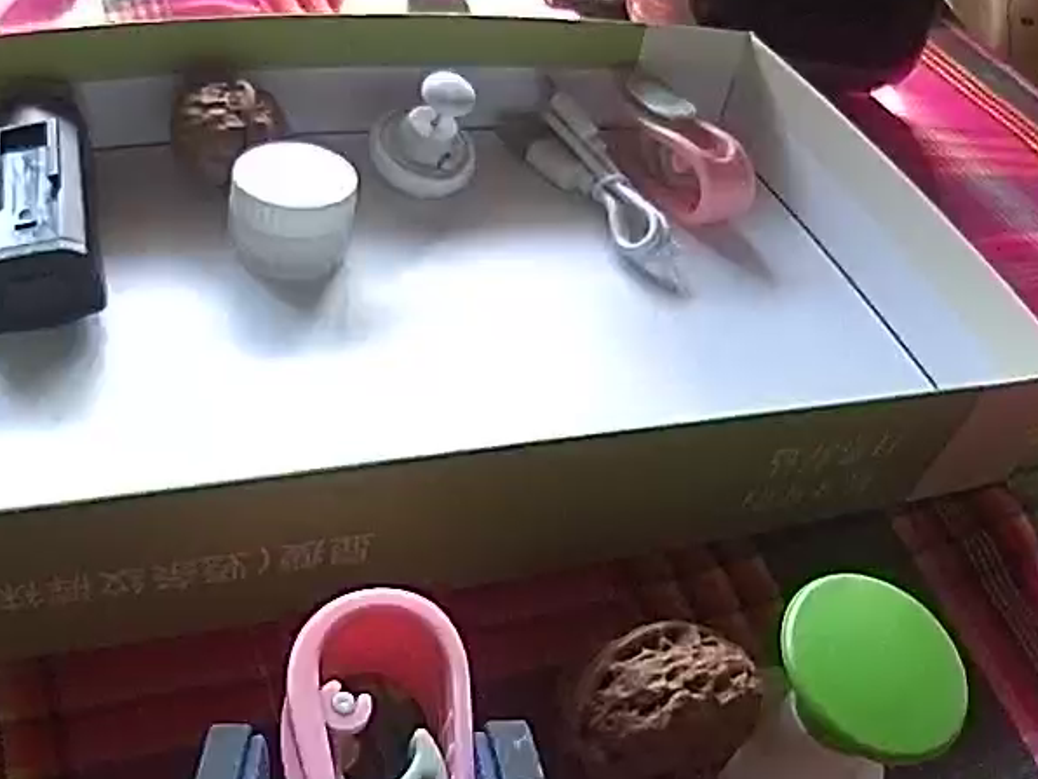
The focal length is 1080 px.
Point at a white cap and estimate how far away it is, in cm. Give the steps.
Location: (293, 190)
Edges: (229, 211), (354, 211)
Apparent size = 354 - 229 = 125 px
Actual size ≈ 2.6 cm
Distance from the camera = focal length * actual size / apparent size = 1080 * 2.6 / 125 = 22.5 cm
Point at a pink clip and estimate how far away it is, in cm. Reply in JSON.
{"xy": [380, 631], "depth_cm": 12.5}
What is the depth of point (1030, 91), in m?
0.408
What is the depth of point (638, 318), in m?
0.236
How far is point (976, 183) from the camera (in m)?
0.322
